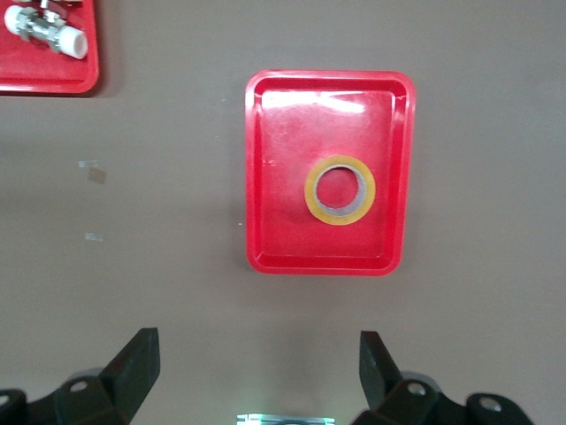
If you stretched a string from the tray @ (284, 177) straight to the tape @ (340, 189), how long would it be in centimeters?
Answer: 9.8 cm
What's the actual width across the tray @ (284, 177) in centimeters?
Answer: 26.3 cm
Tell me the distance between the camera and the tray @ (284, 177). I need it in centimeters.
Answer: 58.5 cm
